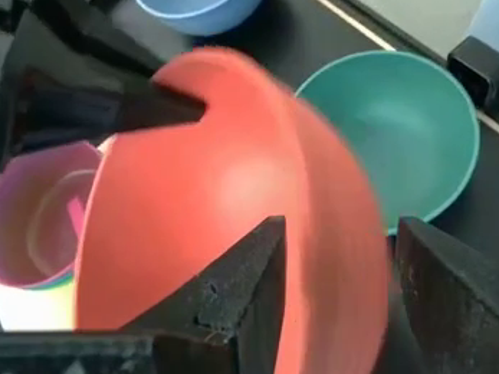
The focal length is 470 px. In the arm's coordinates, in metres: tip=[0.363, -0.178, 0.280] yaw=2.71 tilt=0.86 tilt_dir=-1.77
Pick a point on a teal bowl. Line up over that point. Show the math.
Teal bowl: at (393, 101)
Where the gripper would land: (354, 253)
Offset right in the image ≈ 0.006 m
Offset up in the image ≈ 0.192 m
Image right, in the arm's axes = (cos(yaw), sin(yaw)) = (cos(2.71), sin(2.71)) = (-0.908, 0.418)
Image up, in the arm's axes = (-sin(yaw), cos(yaw)) = (-0.418, -0.908)
Move = offset right * image right + offset up * image up = 0.006 * (-0.908, 0.418) + 0.192 * (-0.418, -0.908) = (-0.086, -0.172) m
New position = tip + move = (0.363, -0.178) + (-0.086, -0.172) = (0.277, -0.350) m
Length of the move = sqrt((-0.086)^2 + (-0.172)^2) = 0.192 m
Lined up before moving (within 0.02 m)? 0.192 >= 0.02, so no
